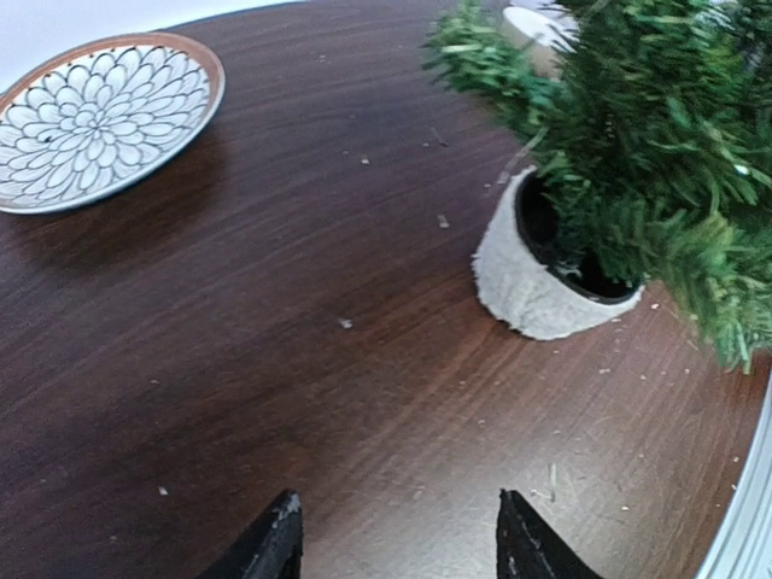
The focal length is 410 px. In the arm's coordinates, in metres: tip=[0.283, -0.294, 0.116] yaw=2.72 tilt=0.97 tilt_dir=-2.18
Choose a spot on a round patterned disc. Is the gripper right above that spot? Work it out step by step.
Round patterned disc: pixel (100, 115)
Going straight down, the gripper lands at: (345, 511)
Offset right in the picture ≈ -0.220 m
Offset up in the picture ≈ 0.243 m
Picture right, in the arm's axes = (cos(yaw), sin(yaw)) = (cos(2.72), sin(2.72)) = (-0.912, 0.409)
Picture up, in the arm's axes = (-sin(yaw), cos(yaw)) = (-0.409, -0.912)
Move = offset right × picture right + offset up × picture up = -0.220 × (-0.912, 0.409) + 0.243 × (-0.409, -0.912) = (0.101, -0.312) m
Target = tip + move = (0.283, -0.294) + (0.101, -0.312) = (0.384, -0.606) m
Distance to move = √(0.101² + (-0.312)²) = 0.328 m
Lined up (within 0.02 m)? 0.328 ≥ 0.02, so no
